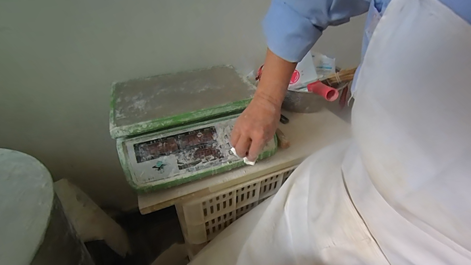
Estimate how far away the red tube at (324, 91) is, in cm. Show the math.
Edge pixels: (308, 84), (337, 98)
Actual span ~ 7.6 cm
Apparent span = sqrt((337 - 308)**2 + (98 - 84)**2) = 32 px
Focal length ~ 220 px
Distance = focal length * actual span / apparent span = 220 * 7.6 / 32 = 52.2 cm
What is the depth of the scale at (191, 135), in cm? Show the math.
Edge pixels: (111, 91), (254, 91)
Actual span ~ 33.0 cm
Apparent span = 254 - 111 = 143 px
Distance = focal length * actual span / apparent span = 220 * 33.0 / 143 = 50.8 cm
